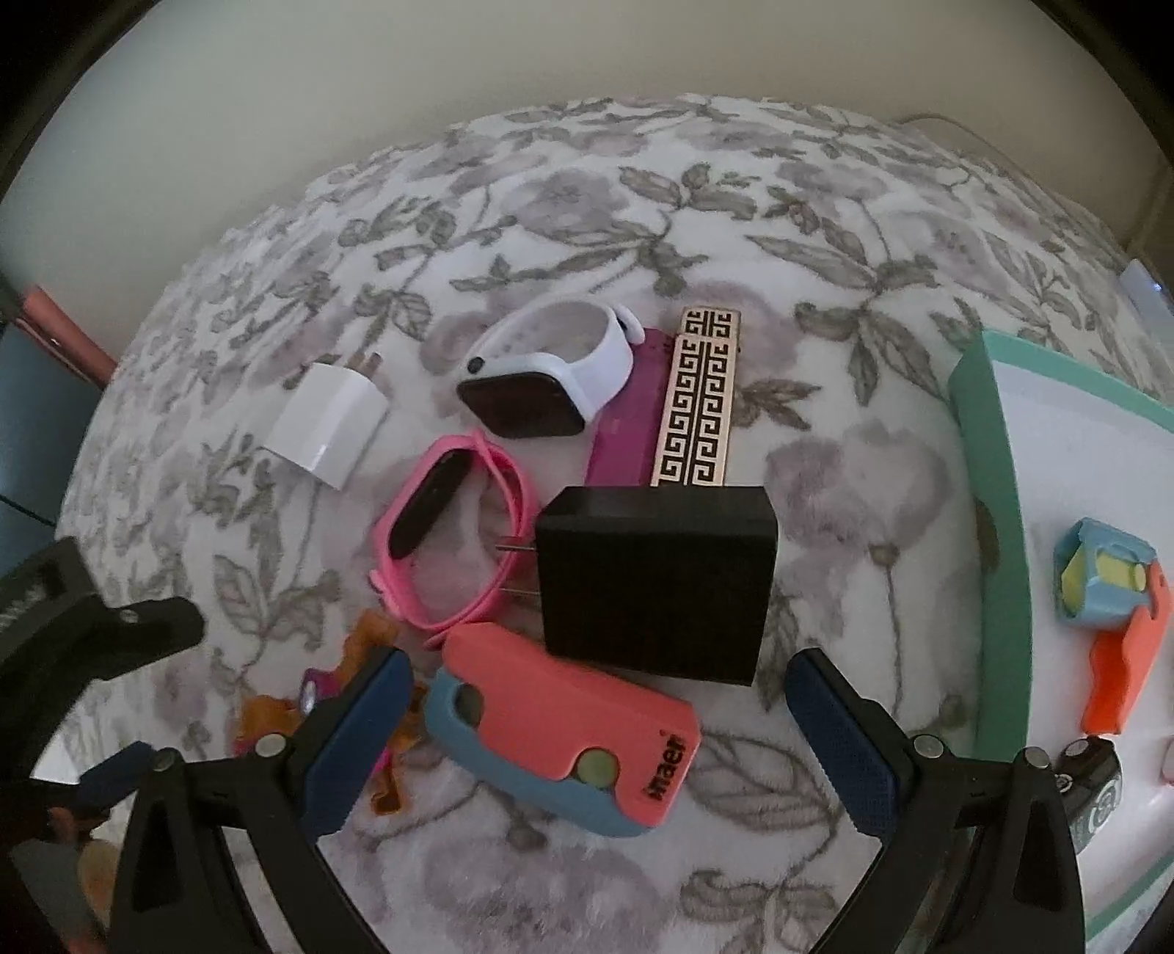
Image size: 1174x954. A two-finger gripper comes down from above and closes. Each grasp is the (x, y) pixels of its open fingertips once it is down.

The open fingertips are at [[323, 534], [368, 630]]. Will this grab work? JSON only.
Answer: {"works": false, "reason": "finger_hits_object"}

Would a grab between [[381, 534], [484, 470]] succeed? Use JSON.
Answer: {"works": false, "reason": "finger_hits_object"}

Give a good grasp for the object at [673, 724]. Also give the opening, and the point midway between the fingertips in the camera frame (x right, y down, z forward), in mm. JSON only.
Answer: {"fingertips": [[357, 546], [472, 545]], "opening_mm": 48, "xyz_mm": [-63, 10, 143]}

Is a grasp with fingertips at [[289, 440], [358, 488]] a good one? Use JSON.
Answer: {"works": true}

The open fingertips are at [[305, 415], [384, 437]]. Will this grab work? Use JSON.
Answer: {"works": true}

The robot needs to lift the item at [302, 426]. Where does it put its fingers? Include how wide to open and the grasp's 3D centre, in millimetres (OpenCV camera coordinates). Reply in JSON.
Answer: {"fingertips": [[297, 509], [378, 363]], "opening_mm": 73, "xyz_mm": [-109, -35, 166]}

